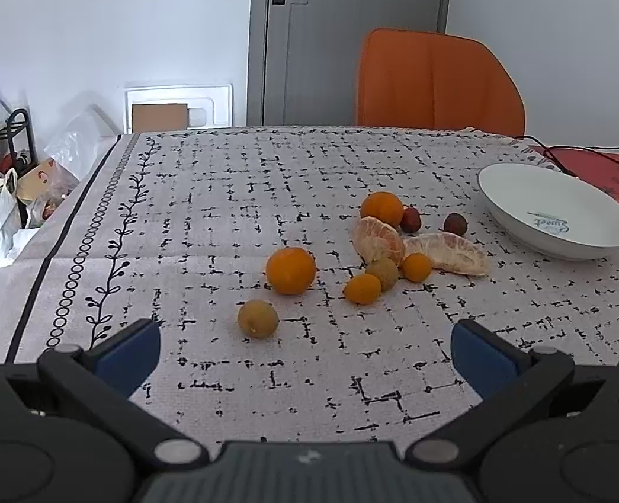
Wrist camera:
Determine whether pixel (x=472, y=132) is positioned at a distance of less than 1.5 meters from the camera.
yes
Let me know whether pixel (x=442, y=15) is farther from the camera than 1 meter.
yes
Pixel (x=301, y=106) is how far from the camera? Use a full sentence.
Along the camera's viewing axis, pixel (x=301, y=106) is 1.88 meters out.
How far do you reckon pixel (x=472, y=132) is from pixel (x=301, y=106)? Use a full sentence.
A straight line from pixel (x=472, y=132) to pixel (x=301, y=106) would be 1.25 meters long.
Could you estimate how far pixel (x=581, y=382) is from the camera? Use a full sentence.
The distance from the camera to pixel (x=581, y=382) comes out to 0.08 meters.
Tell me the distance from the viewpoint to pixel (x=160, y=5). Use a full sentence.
The depth of pixel (x=160, y=5) is 1.52 meters.
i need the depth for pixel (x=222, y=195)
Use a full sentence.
In this image, the depth of pixel (x=222, y=195) is roughly 0.47 meters.
